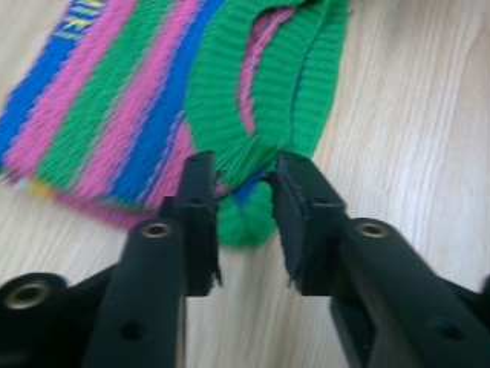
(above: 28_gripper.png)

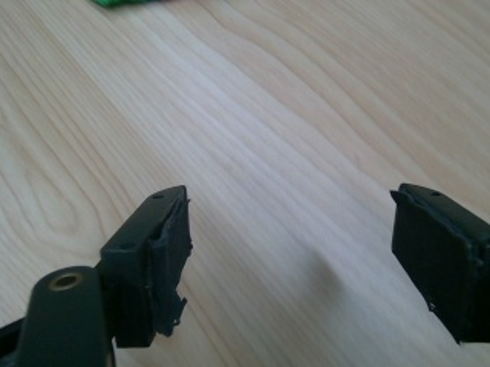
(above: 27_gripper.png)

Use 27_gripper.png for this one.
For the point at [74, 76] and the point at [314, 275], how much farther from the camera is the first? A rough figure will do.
1 inch
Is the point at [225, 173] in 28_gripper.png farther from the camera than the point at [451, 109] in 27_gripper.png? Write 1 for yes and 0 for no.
0
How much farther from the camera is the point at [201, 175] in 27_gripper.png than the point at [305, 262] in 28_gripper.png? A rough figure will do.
2 inches
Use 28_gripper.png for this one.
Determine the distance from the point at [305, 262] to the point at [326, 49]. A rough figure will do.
5 inches
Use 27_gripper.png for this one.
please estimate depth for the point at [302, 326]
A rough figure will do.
5 inches
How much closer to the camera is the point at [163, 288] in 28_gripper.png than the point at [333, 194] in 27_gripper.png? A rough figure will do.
3 inches
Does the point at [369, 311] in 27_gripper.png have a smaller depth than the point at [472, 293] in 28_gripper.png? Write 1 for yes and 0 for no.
0
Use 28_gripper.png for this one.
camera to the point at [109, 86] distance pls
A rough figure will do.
6 inches
